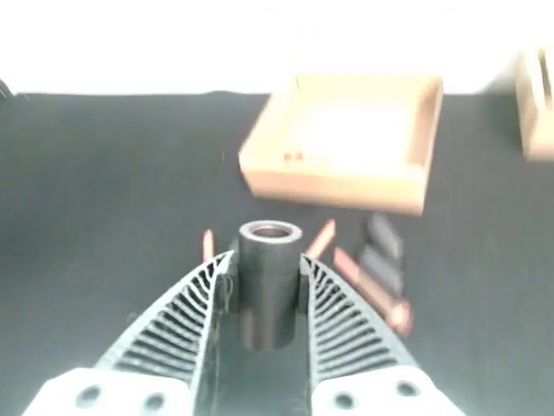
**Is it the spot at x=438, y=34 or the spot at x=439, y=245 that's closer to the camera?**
the spot at x=439, y=245

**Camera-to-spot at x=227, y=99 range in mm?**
It's 521 mm away.

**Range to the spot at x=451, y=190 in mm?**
I'd estimate 338 mm.

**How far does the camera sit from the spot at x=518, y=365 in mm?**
239 mm, roughly.

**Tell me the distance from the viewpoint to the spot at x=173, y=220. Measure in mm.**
Somewhere near 391 mm.

